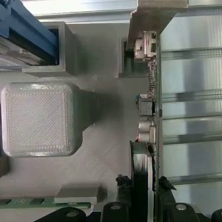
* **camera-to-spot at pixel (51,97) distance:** 9.9 cm
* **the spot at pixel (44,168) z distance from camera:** 24.4 cm
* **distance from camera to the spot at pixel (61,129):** 9.9 cm
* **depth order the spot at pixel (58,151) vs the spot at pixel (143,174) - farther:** the spot at pixel (143,174)
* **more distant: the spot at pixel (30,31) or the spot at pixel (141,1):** the spot at pixel (30,31)
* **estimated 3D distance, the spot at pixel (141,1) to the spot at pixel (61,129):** 6.1 cm
